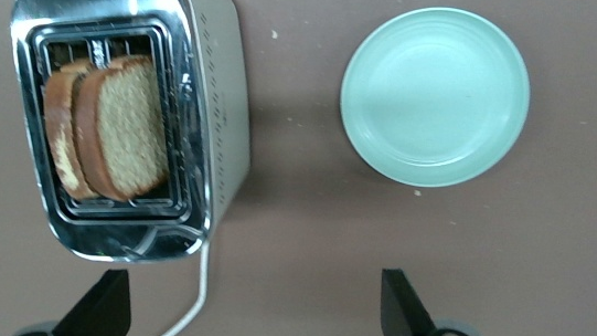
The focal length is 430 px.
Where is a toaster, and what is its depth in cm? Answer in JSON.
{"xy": [99, 9], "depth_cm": 32.1}
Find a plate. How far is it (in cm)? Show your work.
Pixel: (436, 88)
Edge pixels: (341, 97), (529, 97)
Size in the image = 529 - 341 = 188 px
True size: about 20.0 cm
Distance from the camera = focal length * true size / size in the image = 430 * 20.0 / 188 = 45.7 cm
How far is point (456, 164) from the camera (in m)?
0.490
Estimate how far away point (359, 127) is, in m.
0.491
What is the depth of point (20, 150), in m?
0.561
